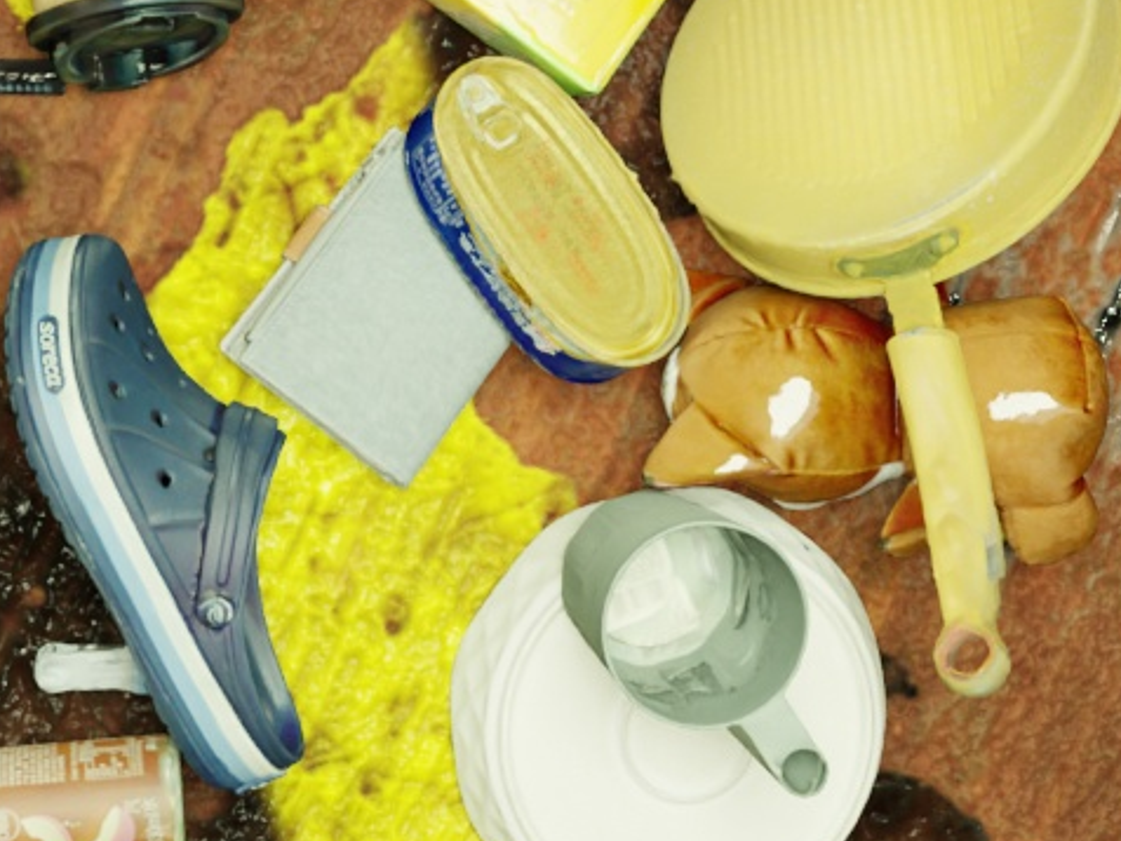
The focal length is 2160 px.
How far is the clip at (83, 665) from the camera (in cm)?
95.5
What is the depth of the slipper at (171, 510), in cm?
91.1
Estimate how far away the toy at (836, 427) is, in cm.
94.6
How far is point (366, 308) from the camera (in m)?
0.93
